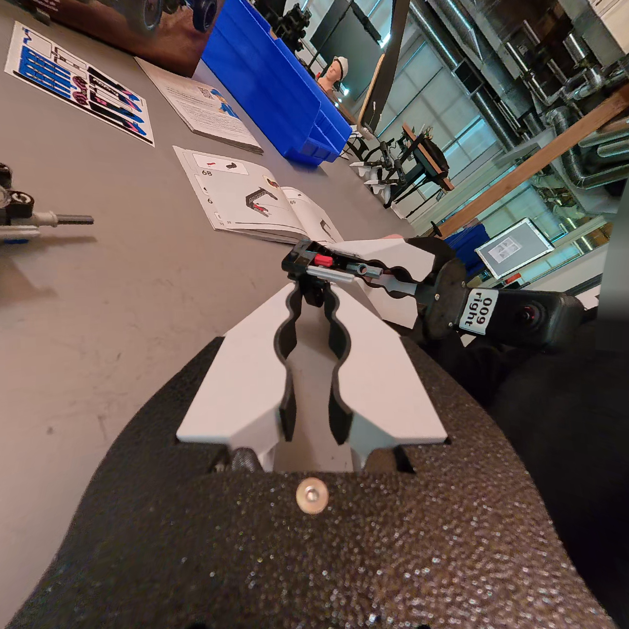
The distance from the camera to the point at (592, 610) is 41mm.
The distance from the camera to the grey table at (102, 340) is 122mm.
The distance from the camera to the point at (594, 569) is 168mm.
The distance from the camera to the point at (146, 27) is 276mm.
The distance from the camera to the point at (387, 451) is 61mm.
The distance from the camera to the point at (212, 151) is 300mm.
